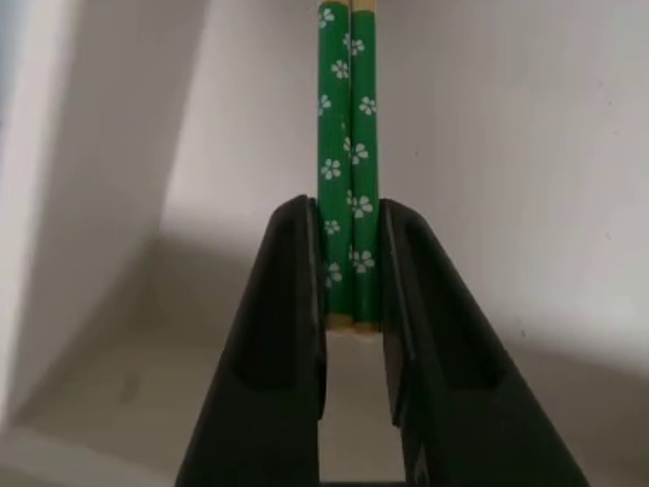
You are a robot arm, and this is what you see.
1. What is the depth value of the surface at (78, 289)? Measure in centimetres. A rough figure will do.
25 centimetres
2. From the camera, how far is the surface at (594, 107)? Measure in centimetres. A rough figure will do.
30 centimetres
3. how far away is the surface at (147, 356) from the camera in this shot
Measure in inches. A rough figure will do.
12 inches
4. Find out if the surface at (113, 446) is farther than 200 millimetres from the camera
yep
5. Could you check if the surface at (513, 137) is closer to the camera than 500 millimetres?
yep
